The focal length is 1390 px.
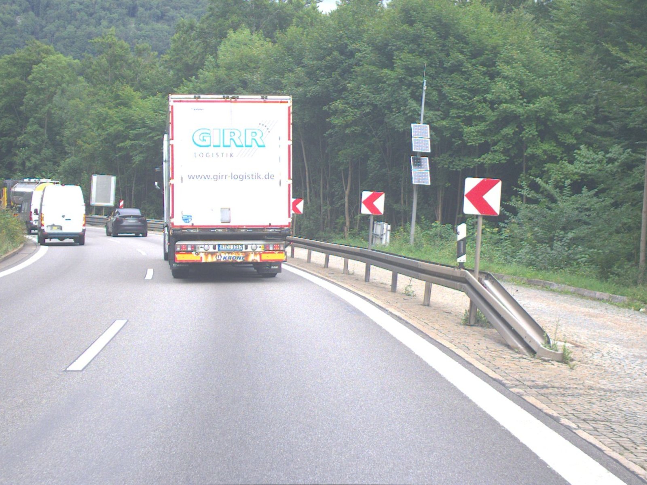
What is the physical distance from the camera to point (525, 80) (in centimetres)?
6588

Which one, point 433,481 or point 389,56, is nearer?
point 433,481

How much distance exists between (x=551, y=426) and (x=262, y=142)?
1857 centimetres

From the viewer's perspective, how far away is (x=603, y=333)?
21035 mm

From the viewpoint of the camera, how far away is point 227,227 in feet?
92.0

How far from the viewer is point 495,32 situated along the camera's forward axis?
67.9 meters

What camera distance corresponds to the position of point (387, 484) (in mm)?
7914

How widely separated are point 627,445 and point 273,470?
2.63m

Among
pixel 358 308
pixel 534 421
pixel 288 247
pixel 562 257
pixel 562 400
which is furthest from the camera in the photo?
pixel 562 257

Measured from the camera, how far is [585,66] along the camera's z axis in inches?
2624

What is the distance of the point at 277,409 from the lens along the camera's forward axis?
10.9m

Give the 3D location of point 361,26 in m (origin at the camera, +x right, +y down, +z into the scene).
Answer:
(2.17, -12.24, 79.05)

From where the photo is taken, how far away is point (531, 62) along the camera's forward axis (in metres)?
66.1

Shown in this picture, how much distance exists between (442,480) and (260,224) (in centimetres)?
2016

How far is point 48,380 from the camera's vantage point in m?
12.7

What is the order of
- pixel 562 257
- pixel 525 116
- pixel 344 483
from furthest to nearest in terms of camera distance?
pixel 525 116 → pixel 562 257 → pixel 344 483

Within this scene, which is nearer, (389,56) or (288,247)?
(288,247)

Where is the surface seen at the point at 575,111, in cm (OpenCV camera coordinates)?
(1228, -633, 6769)

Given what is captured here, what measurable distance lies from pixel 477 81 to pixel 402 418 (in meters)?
58.2

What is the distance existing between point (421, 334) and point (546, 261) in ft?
100

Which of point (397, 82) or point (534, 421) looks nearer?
point (534, 421)

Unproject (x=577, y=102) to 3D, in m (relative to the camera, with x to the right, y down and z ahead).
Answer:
(12.44, -6.81, 67.98)

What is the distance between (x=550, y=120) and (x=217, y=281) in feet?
130
